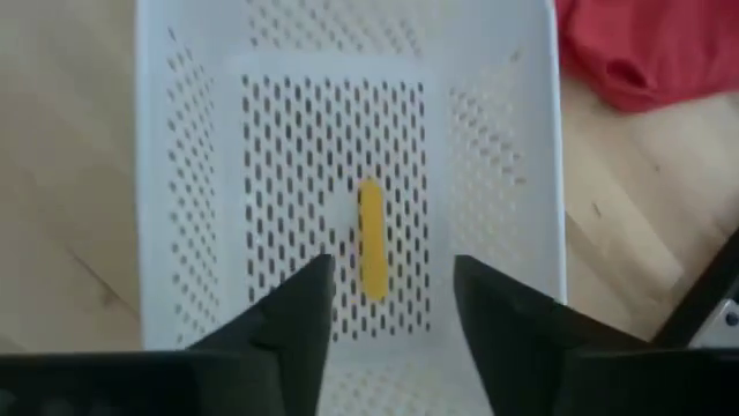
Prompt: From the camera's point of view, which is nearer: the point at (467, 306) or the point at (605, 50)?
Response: the point at (467, 306)

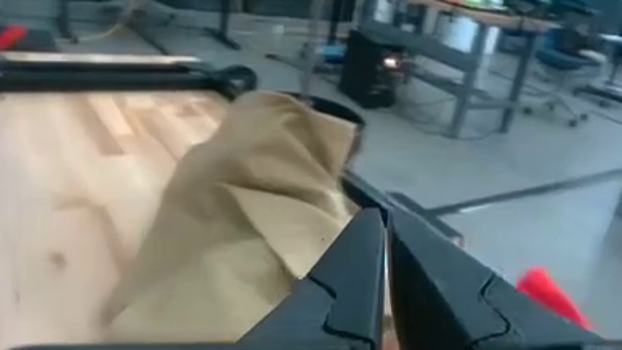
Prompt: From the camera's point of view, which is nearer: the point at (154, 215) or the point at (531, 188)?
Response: the point at (154, 215)

